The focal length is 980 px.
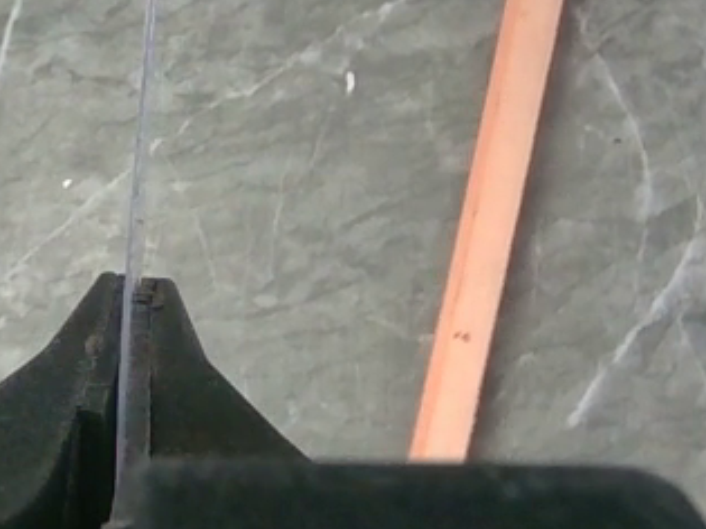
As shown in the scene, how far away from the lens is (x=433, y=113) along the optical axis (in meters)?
0.40

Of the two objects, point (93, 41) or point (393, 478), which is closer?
point (393, 478)

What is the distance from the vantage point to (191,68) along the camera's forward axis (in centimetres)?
40.6

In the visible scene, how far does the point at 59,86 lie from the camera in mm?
412

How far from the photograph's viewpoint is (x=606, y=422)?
395mm

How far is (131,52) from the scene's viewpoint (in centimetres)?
40.8

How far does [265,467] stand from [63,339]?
81 millimetres

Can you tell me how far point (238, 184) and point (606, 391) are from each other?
0.16 metres

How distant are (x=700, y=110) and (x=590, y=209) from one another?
0.176ft

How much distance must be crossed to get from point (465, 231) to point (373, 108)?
0.200 feet

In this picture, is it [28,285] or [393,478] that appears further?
[28,285]

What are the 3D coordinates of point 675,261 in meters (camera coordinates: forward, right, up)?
(0.390, 0.117, 0.003)

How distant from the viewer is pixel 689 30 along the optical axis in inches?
15.24

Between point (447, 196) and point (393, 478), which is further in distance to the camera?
point (447, 196)

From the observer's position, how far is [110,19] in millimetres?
409

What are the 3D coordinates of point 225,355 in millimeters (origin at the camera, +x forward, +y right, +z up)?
(408, -54, -38)

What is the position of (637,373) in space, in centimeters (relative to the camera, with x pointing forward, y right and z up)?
(39.3, 10.3, -3.9)

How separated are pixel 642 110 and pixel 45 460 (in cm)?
34.9

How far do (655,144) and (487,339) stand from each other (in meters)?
0.10

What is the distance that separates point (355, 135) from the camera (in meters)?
0.40

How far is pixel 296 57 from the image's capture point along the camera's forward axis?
402 mm
